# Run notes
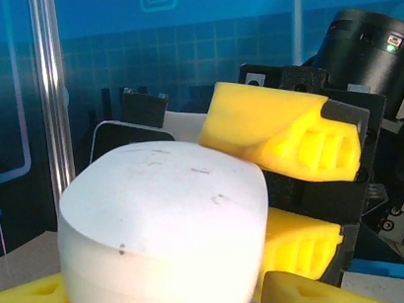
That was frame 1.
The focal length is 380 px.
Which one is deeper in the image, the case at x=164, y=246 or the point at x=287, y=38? point at x=287, y=38
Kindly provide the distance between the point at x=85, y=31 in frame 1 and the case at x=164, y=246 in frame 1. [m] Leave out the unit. 0.79
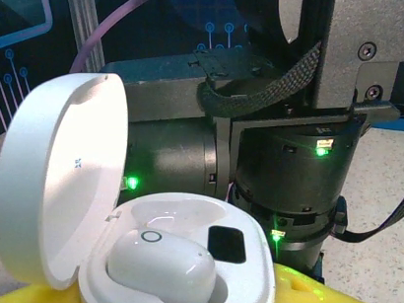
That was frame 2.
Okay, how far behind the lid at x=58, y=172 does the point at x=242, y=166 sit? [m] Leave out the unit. 0.12
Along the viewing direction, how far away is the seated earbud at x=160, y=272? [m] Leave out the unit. 0.07
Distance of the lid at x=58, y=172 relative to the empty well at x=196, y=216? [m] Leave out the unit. 0.04
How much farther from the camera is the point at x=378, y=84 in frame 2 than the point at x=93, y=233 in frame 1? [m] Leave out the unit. 0.09
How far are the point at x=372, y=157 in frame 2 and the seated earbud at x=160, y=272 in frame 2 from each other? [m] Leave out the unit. 0.51
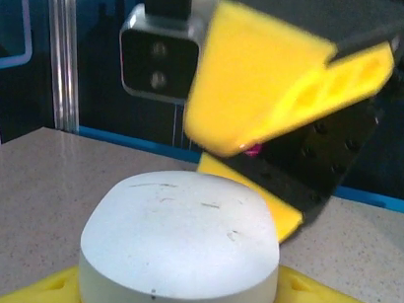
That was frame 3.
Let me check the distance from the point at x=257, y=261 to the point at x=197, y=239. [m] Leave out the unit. 0.01
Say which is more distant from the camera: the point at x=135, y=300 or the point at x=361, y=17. point at x=361, y=17
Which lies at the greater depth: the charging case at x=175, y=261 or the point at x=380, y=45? point at x=380, y=45
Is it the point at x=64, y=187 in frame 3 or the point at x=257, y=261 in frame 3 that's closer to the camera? point at x=257, y=261 in frame 3
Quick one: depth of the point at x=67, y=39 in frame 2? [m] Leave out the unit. 0.76
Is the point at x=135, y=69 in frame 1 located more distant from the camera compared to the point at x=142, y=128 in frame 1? Yes.
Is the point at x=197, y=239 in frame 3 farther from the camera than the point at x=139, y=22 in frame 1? No.
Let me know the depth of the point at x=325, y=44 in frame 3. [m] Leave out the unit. 0.09
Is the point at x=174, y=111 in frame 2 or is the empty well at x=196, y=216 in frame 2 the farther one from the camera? point at x=174, y=111 in frame 2
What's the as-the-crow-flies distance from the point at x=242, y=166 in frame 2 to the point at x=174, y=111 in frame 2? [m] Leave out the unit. 0.05
